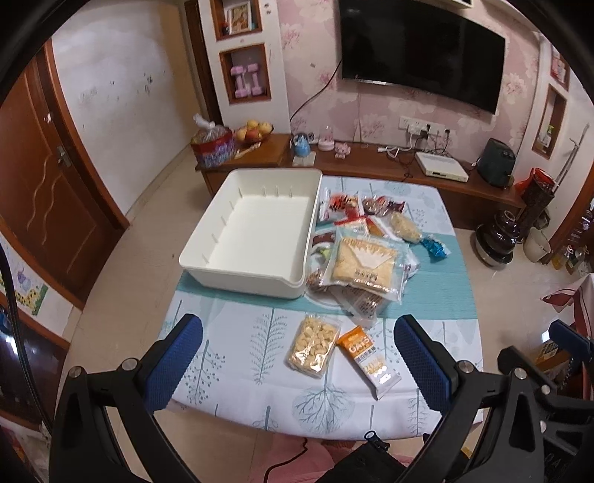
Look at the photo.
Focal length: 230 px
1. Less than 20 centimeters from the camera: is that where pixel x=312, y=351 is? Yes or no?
no
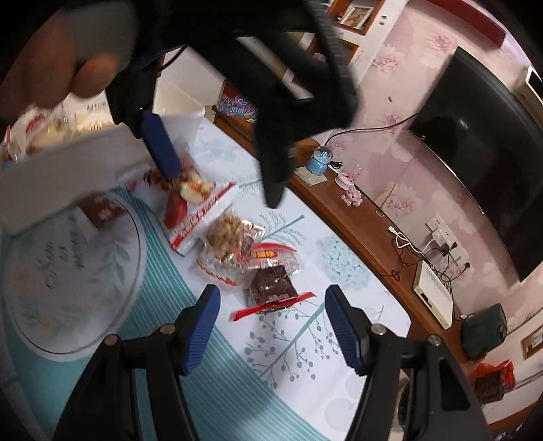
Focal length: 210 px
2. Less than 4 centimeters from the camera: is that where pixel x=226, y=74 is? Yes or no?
no
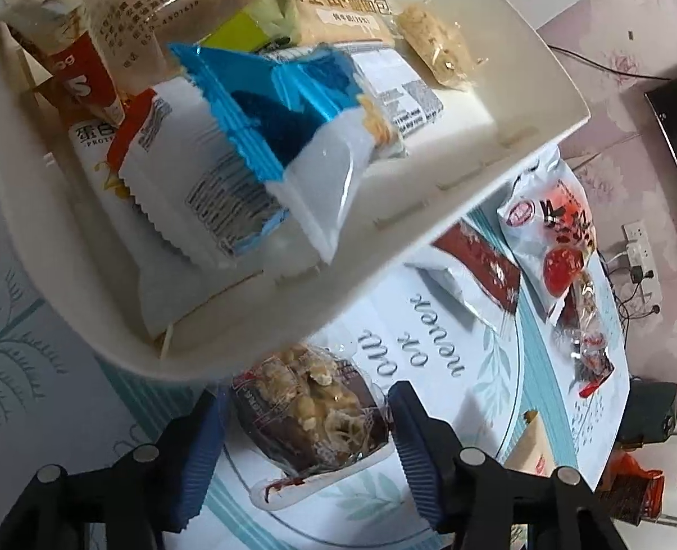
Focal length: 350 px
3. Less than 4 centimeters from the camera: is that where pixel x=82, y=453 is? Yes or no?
no
